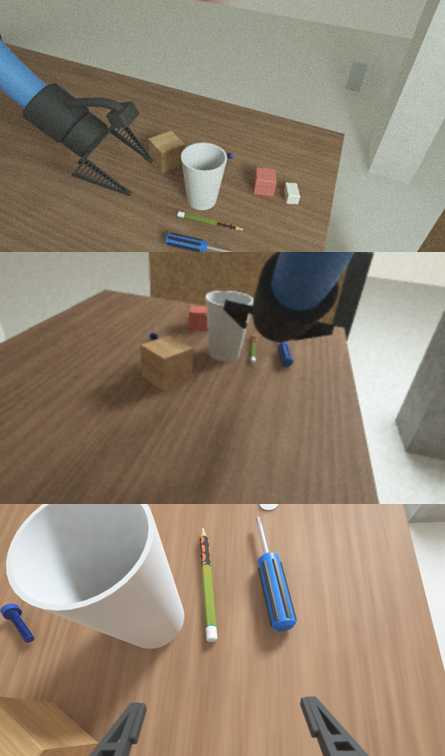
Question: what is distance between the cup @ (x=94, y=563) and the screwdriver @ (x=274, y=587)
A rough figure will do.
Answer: 0.14 m or so.

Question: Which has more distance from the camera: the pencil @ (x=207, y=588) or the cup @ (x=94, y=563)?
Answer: The pencil is the more distant one.

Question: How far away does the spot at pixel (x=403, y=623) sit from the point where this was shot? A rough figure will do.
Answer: I'd estimate 0.21 m.

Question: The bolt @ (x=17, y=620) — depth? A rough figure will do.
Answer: Roughly 0.24 m.

